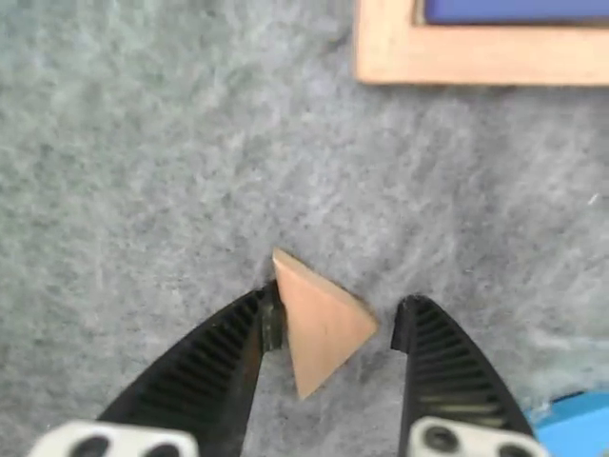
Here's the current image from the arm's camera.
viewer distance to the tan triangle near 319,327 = 11.3 cm
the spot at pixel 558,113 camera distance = 9.6 cm
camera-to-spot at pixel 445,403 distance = 8.3 cm
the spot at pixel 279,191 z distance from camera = 10.3 cm
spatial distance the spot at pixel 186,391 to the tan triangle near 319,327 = 3.9 cm
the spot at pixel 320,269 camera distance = 11.3 cm
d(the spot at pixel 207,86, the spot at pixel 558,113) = 7.7 cm
